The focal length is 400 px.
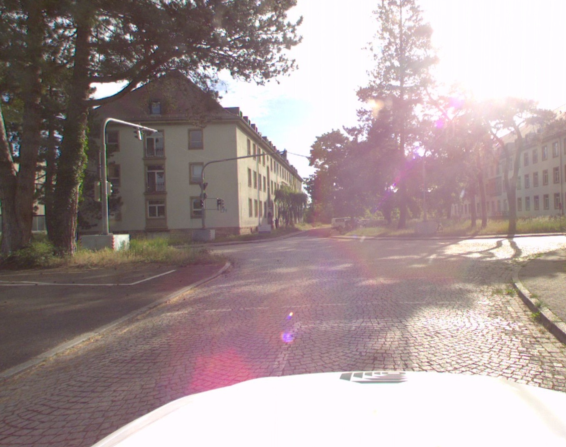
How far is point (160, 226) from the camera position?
44.6 meters

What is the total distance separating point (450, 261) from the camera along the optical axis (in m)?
12.8

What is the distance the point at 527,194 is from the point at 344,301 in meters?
62.7

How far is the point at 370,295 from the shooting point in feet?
25.3

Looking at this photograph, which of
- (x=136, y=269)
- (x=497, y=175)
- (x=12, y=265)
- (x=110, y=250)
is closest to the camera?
(x=136, y=269)

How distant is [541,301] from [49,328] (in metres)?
7.72

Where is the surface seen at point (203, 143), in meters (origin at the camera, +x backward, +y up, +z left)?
(-43.85, 8.12, 7.67)

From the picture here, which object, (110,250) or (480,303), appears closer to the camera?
(480,303)

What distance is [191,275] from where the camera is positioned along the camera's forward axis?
12.6m

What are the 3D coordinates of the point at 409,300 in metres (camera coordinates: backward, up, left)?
(-7.06, -1.38, -2.31)

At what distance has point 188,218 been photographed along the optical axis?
145 ft

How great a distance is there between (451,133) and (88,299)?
83.3 feet

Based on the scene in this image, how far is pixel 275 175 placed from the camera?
6583 cm

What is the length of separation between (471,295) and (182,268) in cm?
945

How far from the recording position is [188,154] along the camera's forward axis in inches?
1737

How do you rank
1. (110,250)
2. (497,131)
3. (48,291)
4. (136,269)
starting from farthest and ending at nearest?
1. (497,131)
2. (110,250)
3. (136,269)
4. (48,291)

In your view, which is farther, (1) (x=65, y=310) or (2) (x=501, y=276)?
(2) (x=501, y=276)

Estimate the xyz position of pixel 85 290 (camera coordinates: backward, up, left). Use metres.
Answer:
(-10.47, -1.50, 4.37)

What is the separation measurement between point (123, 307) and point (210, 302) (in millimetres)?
1597

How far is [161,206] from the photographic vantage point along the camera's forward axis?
161ft

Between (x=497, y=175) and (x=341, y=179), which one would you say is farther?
(x=497, y=175)

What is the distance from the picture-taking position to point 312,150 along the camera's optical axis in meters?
51.1

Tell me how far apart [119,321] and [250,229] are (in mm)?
40764
